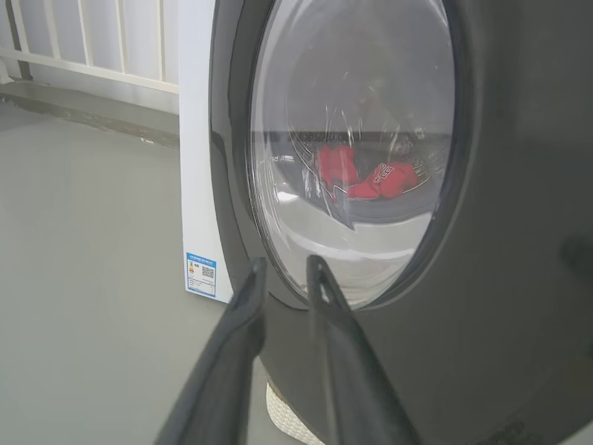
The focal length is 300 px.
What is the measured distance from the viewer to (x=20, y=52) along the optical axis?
1.298 m

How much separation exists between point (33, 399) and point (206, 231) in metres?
0.391

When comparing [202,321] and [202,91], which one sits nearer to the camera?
[202,91]

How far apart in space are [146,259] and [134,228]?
0.493 ft

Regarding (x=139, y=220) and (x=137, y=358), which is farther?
(x=139, y=220)

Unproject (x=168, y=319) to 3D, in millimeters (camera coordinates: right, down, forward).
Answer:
(-276, 211, 643)

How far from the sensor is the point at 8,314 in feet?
1.878

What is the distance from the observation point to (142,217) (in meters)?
0.910

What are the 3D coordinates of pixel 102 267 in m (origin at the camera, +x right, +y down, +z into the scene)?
(-0.481, 0.114, 0.724)

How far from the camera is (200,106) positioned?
44.3 centimetres

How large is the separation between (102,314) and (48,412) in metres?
0.200

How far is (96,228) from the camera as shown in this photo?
32.97 inches

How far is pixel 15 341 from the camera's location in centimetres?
53.1

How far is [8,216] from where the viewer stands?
819mm

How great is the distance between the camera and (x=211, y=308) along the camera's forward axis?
27.02 inches

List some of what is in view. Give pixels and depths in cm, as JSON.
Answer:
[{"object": "blue label", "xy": [201, 272], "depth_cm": 64.4}]

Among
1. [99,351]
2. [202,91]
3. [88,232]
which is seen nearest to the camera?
[202,91]

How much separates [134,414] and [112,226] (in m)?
0.559
